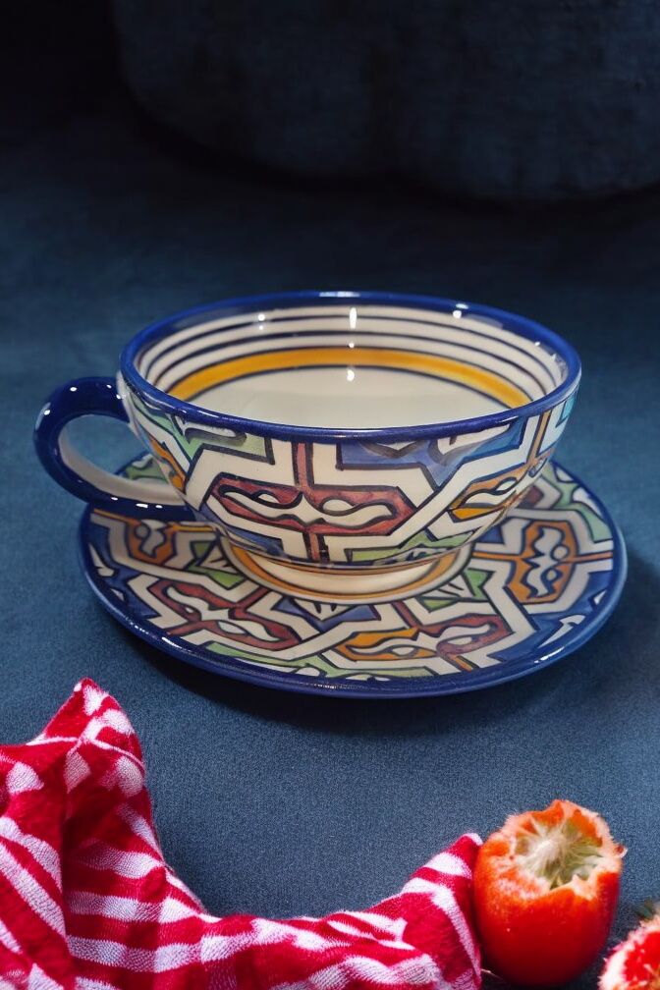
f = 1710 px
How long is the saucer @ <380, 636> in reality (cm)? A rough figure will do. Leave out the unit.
14
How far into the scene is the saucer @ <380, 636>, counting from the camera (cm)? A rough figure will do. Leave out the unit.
46
